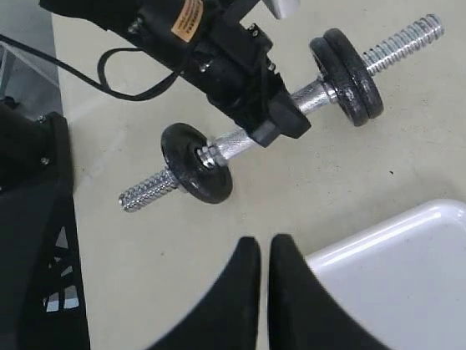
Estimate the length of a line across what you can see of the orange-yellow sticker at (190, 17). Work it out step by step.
Real size ≈ 1.5 cm
Opposite edges: (179, 13), (200, 21)
Apparent size = √((200 - 179)² + (21 - 13)²) = 22 px
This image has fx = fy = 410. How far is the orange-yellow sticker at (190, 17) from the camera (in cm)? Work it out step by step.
Distance from the camera = focal length · real size / apparent size = 410 · 1.5 / 22 = 28.0 cm
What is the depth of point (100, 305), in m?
0.43
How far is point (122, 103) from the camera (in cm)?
57.2
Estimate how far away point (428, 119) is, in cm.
41.6
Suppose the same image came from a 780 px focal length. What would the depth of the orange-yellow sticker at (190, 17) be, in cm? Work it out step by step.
Distance from the camera = focal length · real size / apparent size = 780 · 1.5 / 22 = 53.2 cm
